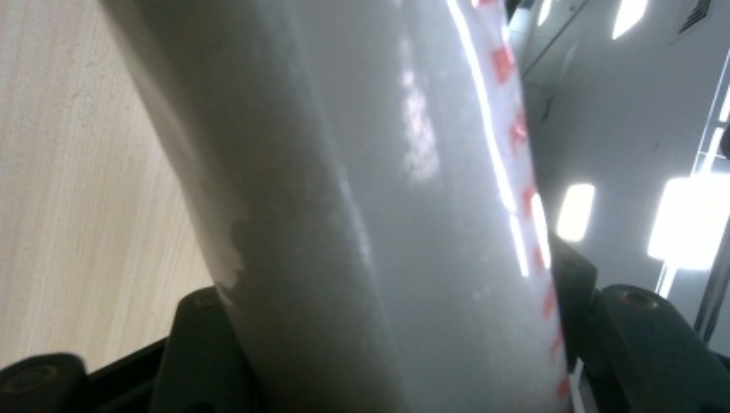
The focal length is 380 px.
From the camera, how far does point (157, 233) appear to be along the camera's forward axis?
254 mm

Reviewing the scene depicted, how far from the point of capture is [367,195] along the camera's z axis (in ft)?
0.16

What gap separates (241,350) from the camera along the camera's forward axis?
0.06 meters

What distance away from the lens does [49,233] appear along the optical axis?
177mm

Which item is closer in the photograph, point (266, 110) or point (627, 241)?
point (266, 110)

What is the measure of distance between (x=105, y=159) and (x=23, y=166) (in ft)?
0.14

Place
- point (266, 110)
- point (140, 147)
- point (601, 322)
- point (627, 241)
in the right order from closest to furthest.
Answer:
point (266, 110), point (601, 322), point (140, 147), point (627, 241)

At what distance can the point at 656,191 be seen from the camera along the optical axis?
1.95 m

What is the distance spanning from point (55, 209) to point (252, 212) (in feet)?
0.60

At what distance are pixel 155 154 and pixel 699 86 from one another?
2408mm

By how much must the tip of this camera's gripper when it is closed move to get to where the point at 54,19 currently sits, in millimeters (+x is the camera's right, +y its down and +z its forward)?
(-136, -83, 41)

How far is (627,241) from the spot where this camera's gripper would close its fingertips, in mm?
2494

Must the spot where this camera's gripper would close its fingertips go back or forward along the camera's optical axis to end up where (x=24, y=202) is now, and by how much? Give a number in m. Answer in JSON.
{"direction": "forward", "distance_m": 0.049}

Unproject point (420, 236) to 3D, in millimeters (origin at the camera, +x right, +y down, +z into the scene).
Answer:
(8, 4, 52)

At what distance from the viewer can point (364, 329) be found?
0.05 m

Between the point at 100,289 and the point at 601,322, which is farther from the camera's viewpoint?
the point at 100,289

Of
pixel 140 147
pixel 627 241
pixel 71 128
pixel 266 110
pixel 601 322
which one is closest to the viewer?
pixel 266 110

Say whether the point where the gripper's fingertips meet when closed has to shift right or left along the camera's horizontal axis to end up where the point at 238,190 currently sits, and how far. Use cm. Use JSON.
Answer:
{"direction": "left", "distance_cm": 2.5}

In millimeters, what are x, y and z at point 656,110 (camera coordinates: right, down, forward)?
(1549, -505, 1966)

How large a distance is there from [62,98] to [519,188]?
7.76 inches

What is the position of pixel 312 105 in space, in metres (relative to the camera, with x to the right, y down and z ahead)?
(-0.006, -0.012, 0.045)

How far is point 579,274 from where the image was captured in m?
0.07

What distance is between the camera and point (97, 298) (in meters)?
0.22

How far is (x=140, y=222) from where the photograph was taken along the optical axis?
23.5 cm

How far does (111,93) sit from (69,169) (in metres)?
0.04

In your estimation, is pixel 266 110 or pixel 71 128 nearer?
pixel 266 110

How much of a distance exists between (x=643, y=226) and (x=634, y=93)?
748mm
